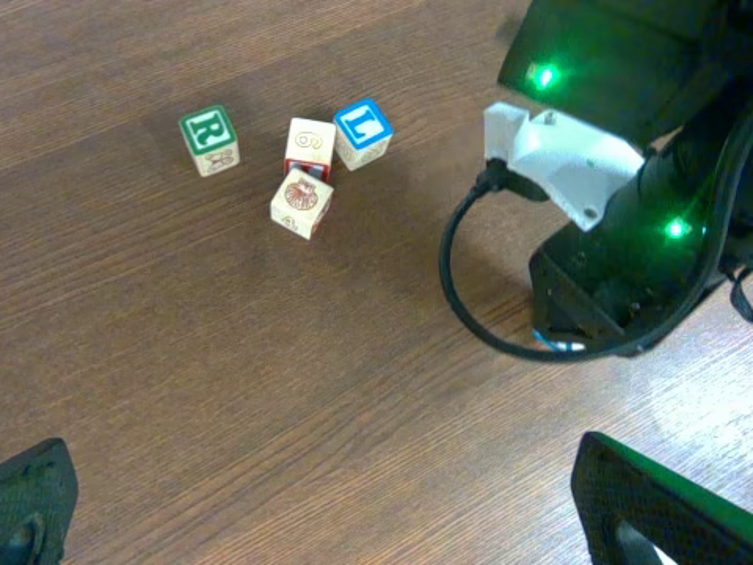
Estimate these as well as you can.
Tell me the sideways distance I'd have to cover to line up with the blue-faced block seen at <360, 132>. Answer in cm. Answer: 2.1 right
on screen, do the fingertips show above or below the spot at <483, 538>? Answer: above
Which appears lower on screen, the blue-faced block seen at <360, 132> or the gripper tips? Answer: the gripper tips
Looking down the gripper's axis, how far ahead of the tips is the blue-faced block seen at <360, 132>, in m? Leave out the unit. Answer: 0.278
